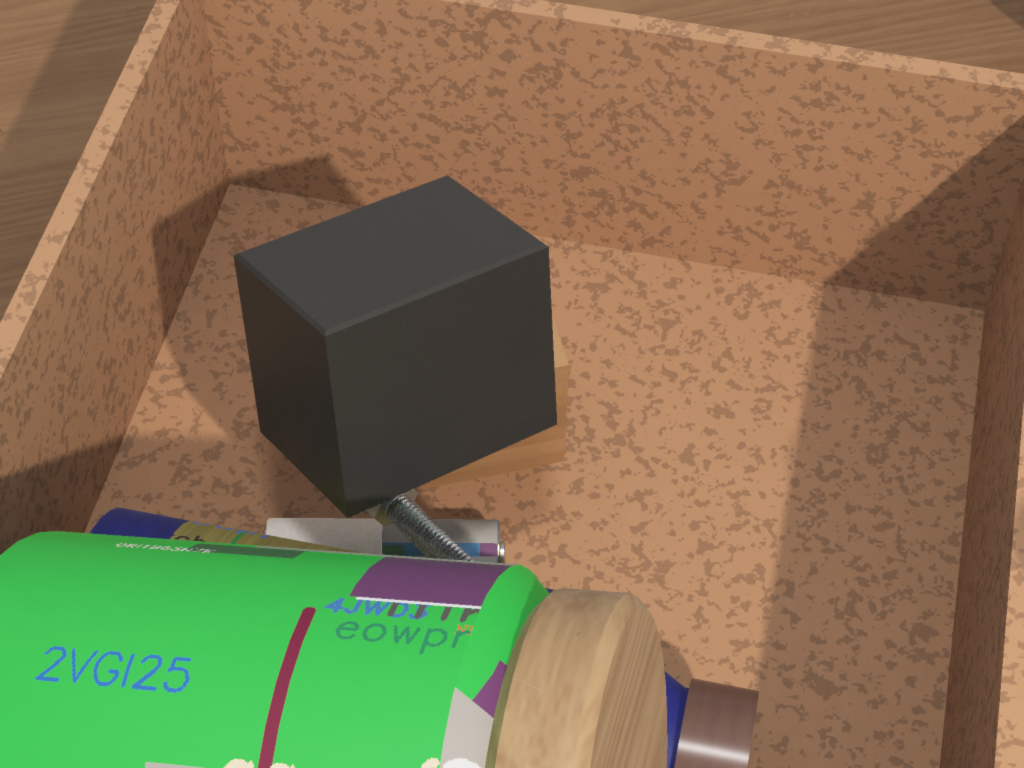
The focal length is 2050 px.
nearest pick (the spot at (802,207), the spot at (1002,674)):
The spot at (1002,674).
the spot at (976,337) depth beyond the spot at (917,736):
6.6 cm.
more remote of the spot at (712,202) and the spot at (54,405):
The spot at (712,202).
